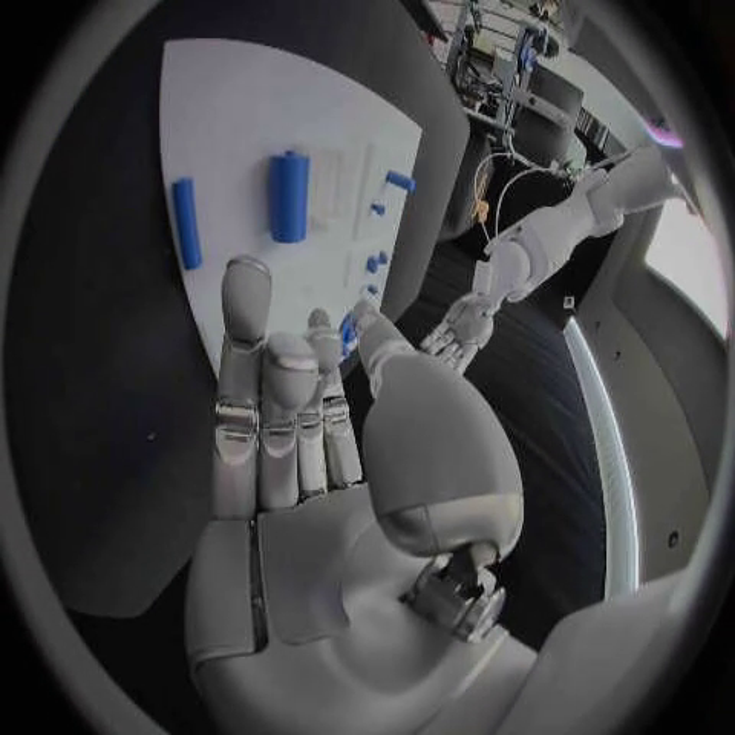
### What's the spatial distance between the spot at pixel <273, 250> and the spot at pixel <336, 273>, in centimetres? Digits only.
11.7

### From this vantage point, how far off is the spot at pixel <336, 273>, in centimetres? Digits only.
28.2

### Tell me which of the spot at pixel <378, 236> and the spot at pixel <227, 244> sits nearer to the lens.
spot at pixel <227, 244>

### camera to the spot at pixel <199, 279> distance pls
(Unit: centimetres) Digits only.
12.7

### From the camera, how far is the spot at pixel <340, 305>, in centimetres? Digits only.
33.6

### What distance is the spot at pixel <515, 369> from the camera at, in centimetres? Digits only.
135.1

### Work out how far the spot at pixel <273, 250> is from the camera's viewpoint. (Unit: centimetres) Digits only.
17.8

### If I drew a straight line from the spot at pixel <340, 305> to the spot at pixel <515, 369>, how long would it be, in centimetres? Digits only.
160.1

